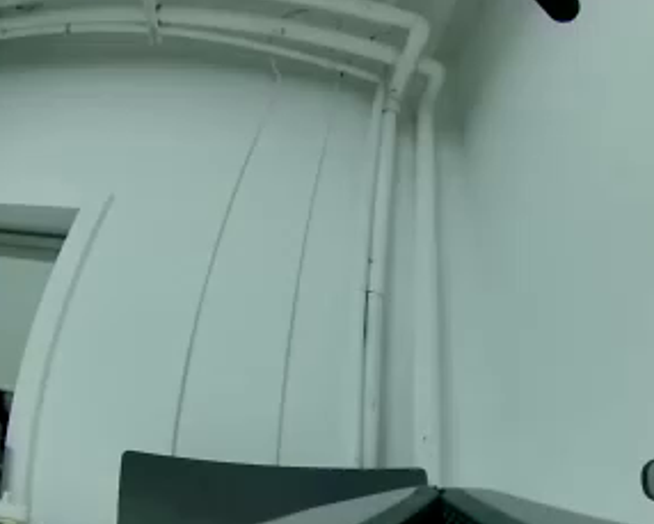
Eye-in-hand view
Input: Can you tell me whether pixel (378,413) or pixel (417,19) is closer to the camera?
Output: Pixel (378,413).
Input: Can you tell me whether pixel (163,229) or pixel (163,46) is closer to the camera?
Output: Pixel (163,229).
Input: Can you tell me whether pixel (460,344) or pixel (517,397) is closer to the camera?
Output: Pixel (517,397).
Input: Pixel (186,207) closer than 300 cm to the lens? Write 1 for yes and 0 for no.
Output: 1
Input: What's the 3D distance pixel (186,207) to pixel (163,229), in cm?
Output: ~12 cm.
